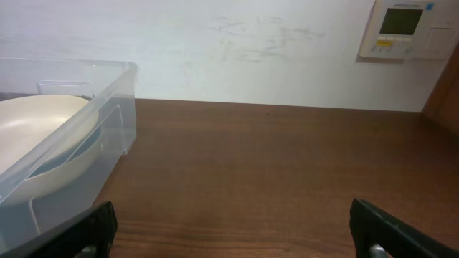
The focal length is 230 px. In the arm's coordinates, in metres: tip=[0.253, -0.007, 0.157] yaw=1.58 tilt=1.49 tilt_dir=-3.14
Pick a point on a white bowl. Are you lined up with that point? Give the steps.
White bowl: at (34, 115)
Going straight down, the gripper lands: below the image
Error right in the image ≈ -0.316 m
Error up in the image ≈ 0.277 m
Image right, in the arm's axes = (cos(yaw), sin(yaw)) = (cos(1.58), sin(1.58)) = (-0.009, 1.000)
Image up, in the arm's axes = (-sin(yaw), cos(yaw)) = (-1.000, -0.009)
Move = error right × image right + error up × image up = -0.316 × (-0.009, 1.000) + 0.277 × (-1.000, -0.009) = (-0.274, -0.318) m
Target = tip + move = (0.253, -0.007) + (-0.274, -0.318) = (-0.021, -0.325) m
Length of the move = √((-0.274)² + (-0.318)²) = 0.420 m
Lined up (within 0.02 m)? 0.420 ≥ 0.02, so no
